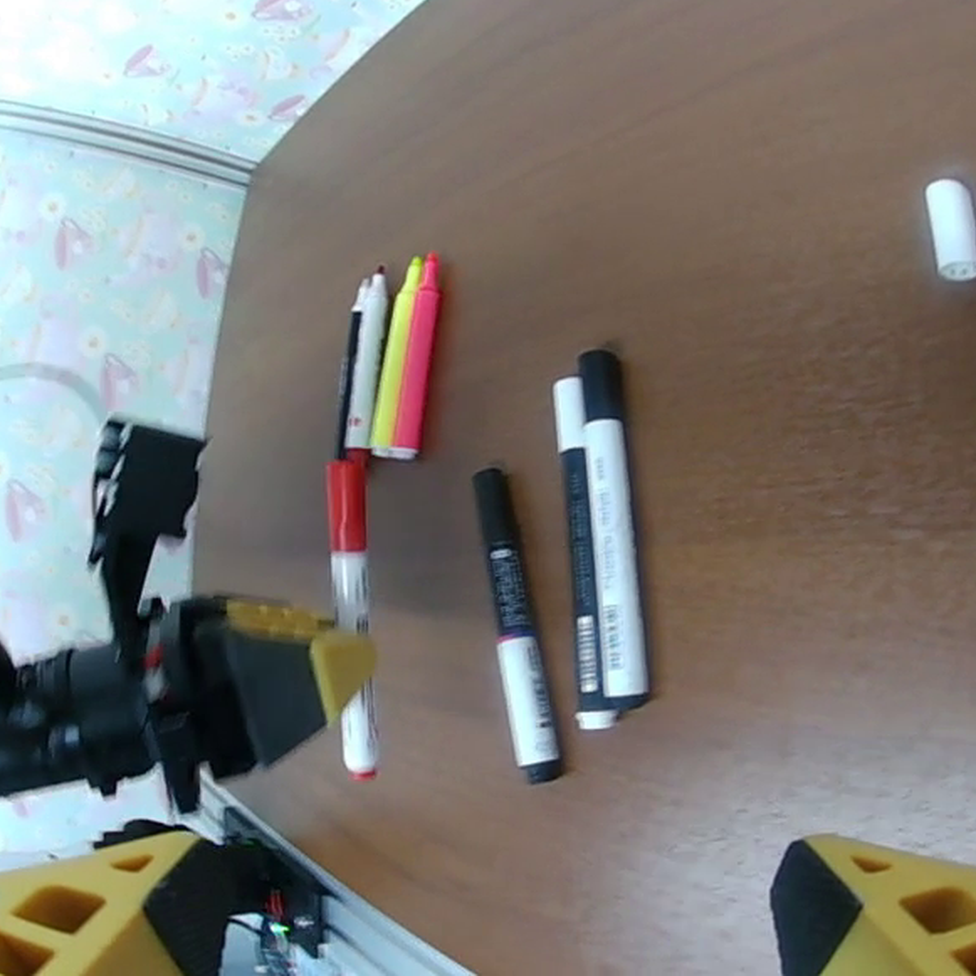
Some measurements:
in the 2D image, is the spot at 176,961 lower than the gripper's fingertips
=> Yes.
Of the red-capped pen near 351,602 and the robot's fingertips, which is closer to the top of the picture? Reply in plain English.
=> The red-capped pen near 351,602 is nearer the top of the picture than the robot's fingertips.
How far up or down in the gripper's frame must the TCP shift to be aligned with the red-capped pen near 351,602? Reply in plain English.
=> In the end effector's frame, the vertical correction needed to align with the red-capped pen near 351,602 is 0.075 meters down.
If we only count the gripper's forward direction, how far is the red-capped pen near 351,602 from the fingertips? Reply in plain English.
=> The approach depth from the fingertips to the red-capped pen near 351,602 is about 0.176 meters.
